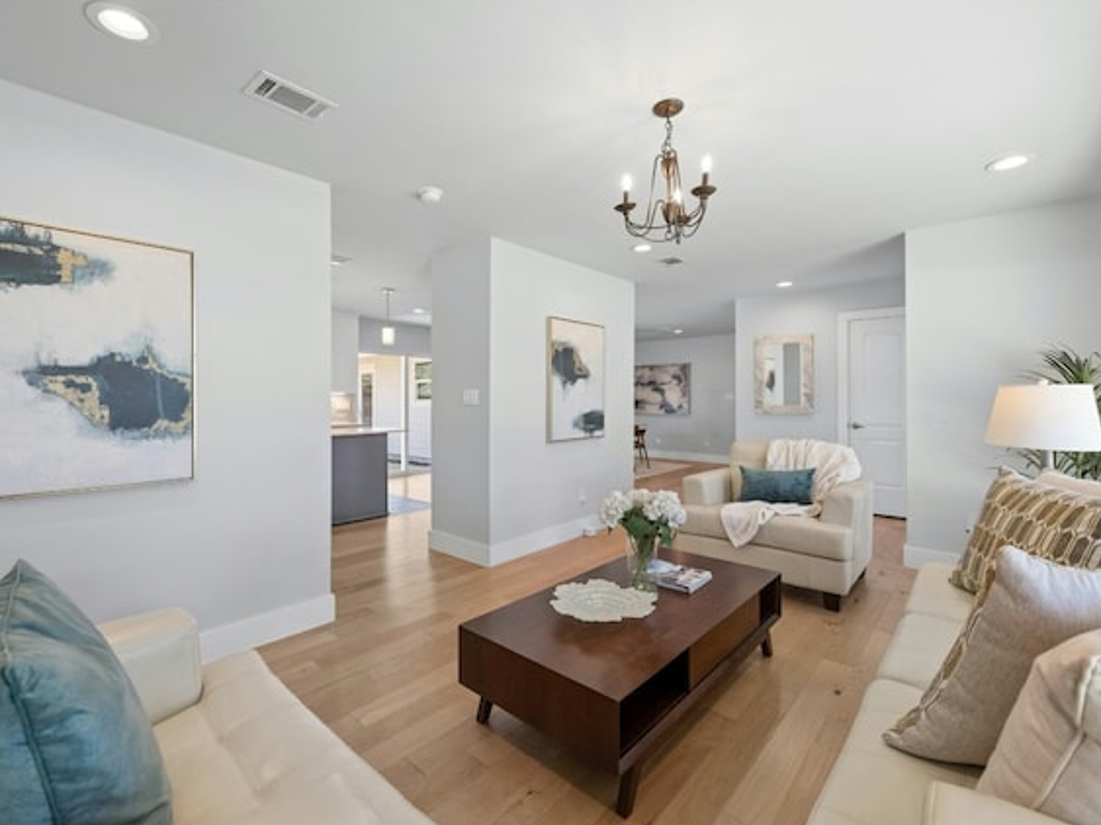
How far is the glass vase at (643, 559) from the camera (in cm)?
218.6
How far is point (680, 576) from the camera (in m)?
2.268
